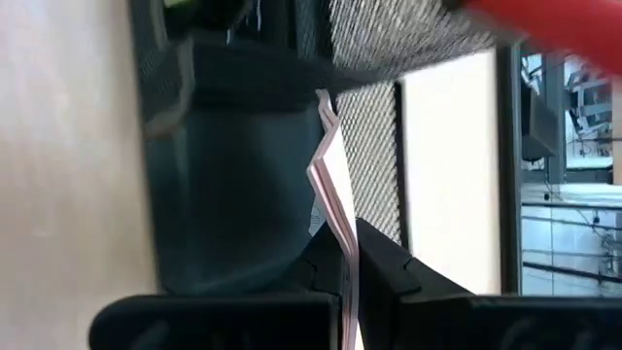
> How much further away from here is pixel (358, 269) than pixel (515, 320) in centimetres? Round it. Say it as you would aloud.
Five centimetres.
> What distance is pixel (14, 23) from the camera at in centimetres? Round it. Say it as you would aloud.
Ten centimetres.
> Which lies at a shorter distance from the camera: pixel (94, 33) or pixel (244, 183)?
Pixel (94, 33).
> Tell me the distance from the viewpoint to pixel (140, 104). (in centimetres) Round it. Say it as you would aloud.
Twelve centimetres.
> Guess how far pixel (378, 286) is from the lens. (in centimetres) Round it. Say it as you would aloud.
Seven centimetres.
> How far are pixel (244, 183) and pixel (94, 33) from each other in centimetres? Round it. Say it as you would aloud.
Eight centimetres.
